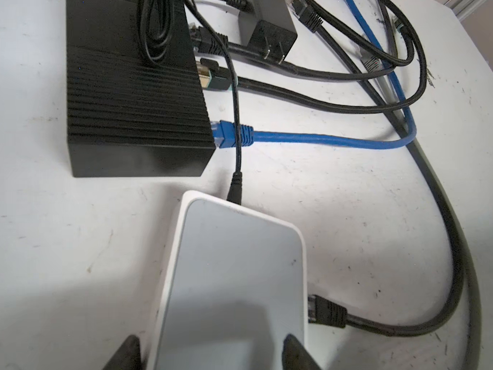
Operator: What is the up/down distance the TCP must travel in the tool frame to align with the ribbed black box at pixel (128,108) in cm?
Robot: up 7.6 cm
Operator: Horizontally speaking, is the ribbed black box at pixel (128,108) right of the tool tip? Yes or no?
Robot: no
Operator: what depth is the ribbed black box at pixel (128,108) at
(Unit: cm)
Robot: 11.1 cm
